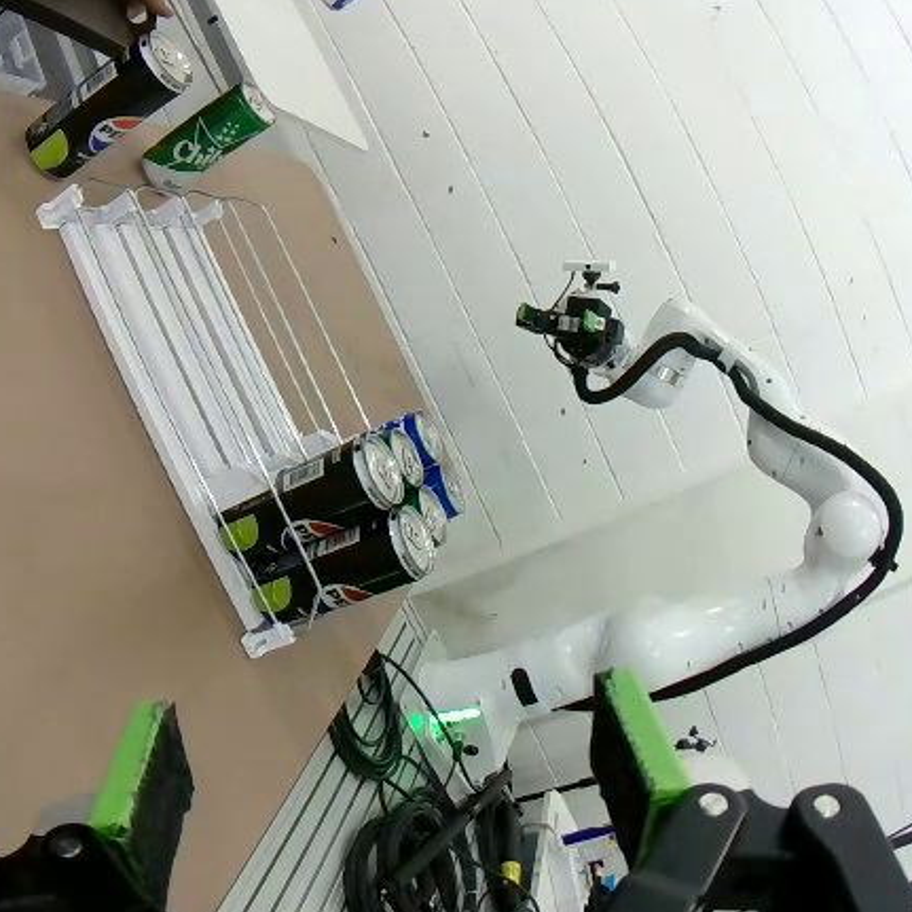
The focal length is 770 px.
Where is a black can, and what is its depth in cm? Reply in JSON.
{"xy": [381, 555], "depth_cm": 52.9}
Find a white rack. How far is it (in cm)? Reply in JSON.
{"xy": [216, 417], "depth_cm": 62.6}
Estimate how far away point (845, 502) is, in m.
0.855
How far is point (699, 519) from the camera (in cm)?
211.8
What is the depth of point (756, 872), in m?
0.096
